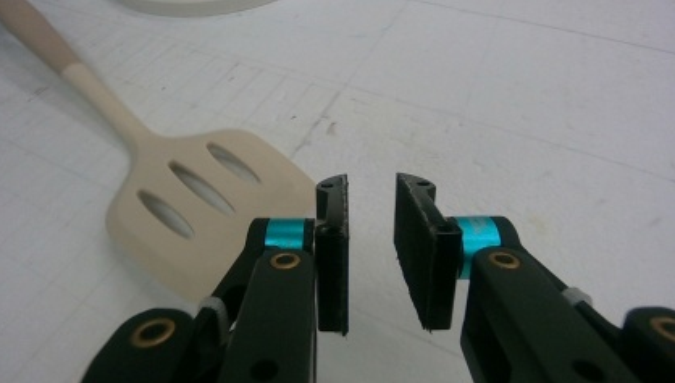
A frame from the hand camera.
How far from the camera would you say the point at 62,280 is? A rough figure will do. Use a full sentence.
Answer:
The photo places the point at 62,280 at a depth of 15cm.
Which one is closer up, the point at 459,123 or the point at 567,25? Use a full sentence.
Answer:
Checking the point at 459,123 against the point at 567,25, the one with less depth is the point at 459,123.
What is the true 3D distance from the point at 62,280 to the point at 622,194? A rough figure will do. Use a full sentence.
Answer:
The distance from the point at 62,280 to the point at 622,194 is 26cm.
